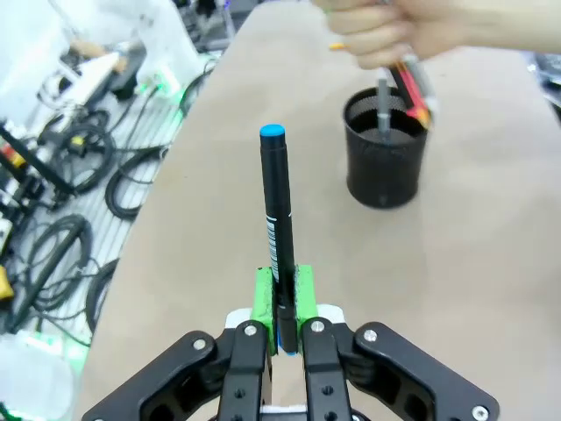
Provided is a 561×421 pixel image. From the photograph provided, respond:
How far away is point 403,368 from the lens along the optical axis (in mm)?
79

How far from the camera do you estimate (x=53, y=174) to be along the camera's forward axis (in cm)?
54.5

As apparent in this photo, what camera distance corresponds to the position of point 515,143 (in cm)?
33.0

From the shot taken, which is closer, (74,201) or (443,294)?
(443,294)

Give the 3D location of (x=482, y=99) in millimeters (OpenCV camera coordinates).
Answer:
(296, -172, 381)

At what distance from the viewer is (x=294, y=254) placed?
31.6cm

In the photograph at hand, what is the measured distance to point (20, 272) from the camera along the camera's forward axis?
0.551 meters

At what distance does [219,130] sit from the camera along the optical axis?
1.460ft

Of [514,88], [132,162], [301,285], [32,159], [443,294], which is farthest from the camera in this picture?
[132,162]

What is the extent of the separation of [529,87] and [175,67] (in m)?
0.772

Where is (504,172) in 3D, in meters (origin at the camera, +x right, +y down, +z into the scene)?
(0.266, -0.053, 0.312)

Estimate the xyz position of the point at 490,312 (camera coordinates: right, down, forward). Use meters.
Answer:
(0.193, 0.089, 0.241)

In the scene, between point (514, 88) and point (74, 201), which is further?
point (74, 201)

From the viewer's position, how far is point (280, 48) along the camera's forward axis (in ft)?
1.785

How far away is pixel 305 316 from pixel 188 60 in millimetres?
797

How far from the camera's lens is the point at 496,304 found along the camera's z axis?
0.243m

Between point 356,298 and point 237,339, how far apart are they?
0.204m

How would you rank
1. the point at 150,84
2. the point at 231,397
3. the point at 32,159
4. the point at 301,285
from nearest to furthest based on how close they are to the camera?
1. the point at 231,397
2. the point at 301,285
3. the point at 32,159
4. the point at 150,84

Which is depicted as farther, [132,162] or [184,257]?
[132,162]

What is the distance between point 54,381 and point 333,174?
0.530 meters

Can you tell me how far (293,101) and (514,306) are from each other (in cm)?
38.9

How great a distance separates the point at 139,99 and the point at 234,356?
864 mm

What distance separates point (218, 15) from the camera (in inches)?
95.95
